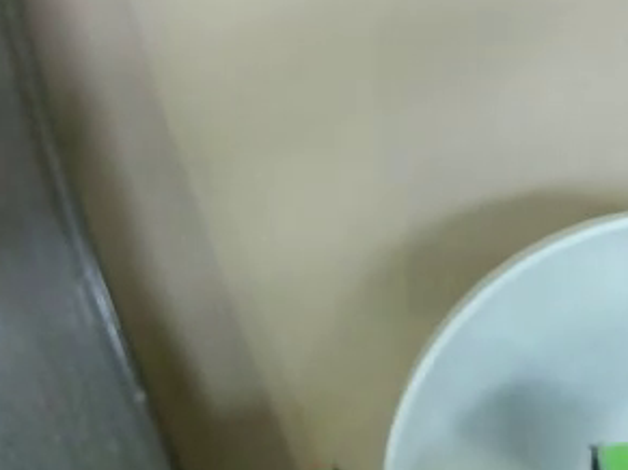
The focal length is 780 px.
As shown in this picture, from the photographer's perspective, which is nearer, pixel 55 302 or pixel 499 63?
pixel 499 63

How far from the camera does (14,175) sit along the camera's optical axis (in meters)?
0.193

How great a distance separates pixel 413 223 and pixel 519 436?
0.059 m

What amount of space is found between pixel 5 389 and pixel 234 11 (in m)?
0.117

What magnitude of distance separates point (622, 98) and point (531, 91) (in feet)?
0.073

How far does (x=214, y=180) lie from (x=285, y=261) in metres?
0.026

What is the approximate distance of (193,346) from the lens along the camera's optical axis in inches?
7.75

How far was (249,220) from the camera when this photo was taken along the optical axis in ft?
0.623

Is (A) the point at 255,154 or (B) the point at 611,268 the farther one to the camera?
(A) the point at 255,154

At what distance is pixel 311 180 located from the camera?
0.612ft

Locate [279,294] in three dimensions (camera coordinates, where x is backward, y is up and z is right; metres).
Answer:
(-0.192, -0.015, -0.009)

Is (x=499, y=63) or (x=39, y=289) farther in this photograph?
(x=39, y=289)

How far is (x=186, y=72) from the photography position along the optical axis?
186mm

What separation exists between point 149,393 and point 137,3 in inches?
3.85

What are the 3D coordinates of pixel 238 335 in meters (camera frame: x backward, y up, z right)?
(-0.195, -0.025, -0.019)

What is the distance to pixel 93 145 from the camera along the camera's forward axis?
192mm

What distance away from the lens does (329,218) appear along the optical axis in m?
0.187

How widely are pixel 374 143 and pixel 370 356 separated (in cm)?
5.2

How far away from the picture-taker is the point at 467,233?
0.184 metres

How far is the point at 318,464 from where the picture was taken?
0.198 metres

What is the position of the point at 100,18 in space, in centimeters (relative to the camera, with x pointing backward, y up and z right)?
(-18.7, 5.3, -5.5)
